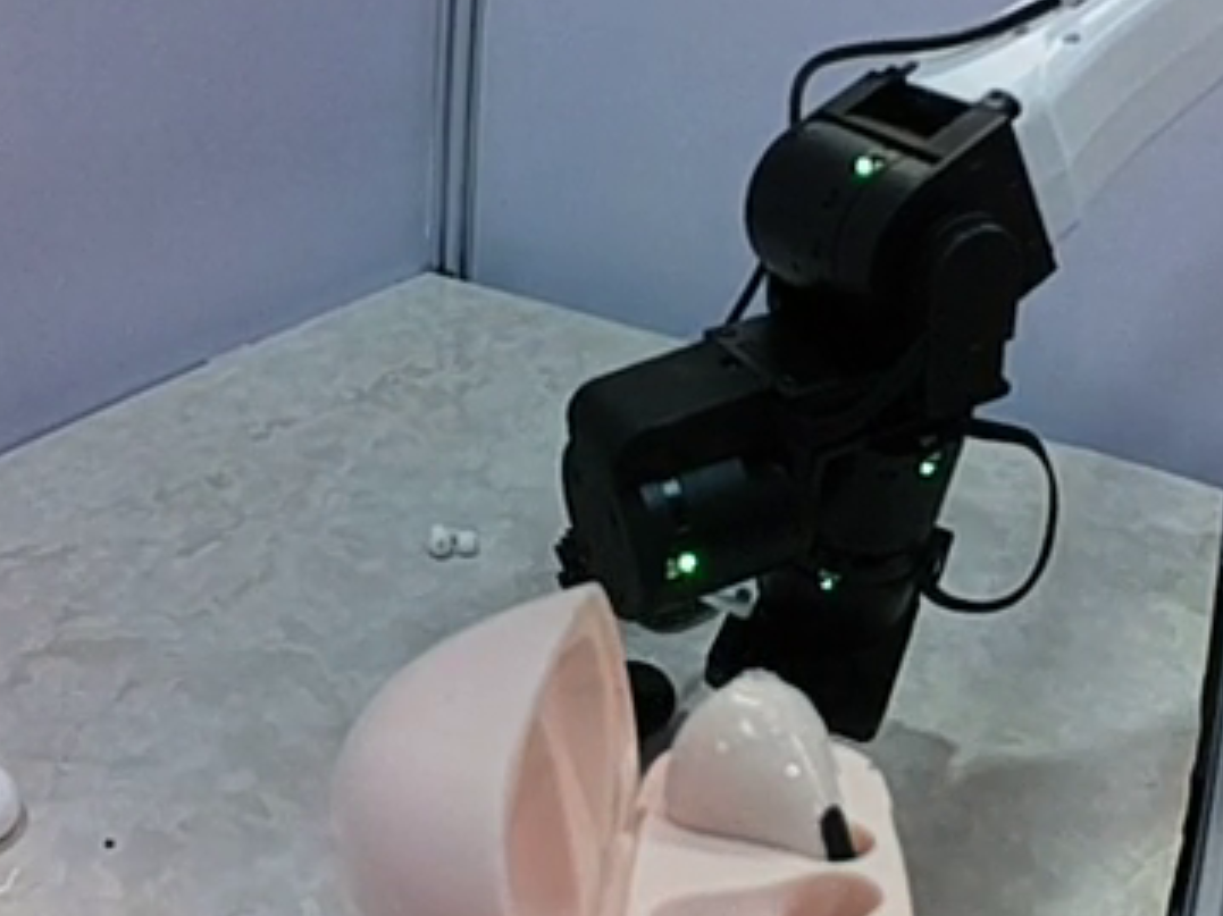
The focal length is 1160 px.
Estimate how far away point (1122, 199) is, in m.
0.82
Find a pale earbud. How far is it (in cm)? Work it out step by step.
Pixel: (751, 774)
Opposite edges: (675, 740), (835, 774)
Size in pixels = √((835 - 675)² + (774 - 740)²) = 164 px
Physical size ≈ 1.2 cm
Depth = focal length · physical size / size in pixels = 1160 · 1.2 / 164 = 8.5 cm
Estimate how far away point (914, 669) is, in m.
0.56
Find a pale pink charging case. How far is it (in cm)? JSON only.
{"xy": [533, 893], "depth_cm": 6.7}
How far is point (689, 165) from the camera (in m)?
0.96
